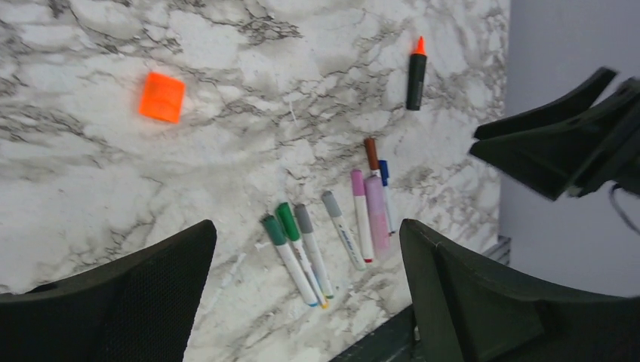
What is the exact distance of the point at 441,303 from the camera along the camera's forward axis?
0.330 ft

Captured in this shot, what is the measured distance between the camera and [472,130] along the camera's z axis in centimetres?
60.2

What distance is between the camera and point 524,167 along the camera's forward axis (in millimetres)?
289

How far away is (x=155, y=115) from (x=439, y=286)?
217 mm

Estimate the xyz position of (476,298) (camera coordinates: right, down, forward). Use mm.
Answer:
(37, 27, 79)

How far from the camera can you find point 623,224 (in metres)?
0.609

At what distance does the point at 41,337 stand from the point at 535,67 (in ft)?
2.711

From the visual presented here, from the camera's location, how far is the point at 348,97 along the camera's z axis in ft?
1.230

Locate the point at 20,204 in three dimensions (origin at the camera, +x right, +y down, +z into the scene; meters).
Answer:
(-0.184, 0.011, 0.196)

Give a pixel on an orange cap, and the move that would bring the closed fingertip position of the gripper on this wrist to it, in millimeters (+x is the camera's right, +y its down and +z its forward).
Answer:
(163,96), offset (-107, -82, 83)

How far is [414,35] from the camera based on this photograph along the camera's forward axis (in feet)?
1.469

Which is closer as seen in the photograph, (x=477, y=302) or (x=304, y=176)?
(x=477, y=302)

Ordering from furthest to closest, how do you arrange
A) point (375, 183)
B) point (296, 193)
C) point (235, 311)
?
point (375, 183), point (296, 193), point (235, 311)

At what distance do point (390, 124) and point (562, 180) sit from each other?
0.211 metres

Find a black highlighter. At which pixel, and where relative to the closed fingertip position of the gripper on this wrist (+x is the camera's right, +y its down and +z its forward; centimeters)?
(416, 72), offset (13.3, -17.2, 29.2)

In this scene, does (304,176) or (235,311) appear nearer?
(235,311)

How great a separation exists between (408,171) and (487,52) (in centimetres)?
32.2

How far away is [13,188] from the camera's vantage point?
0.194 m

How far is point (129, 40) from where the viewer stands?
0.736 ft
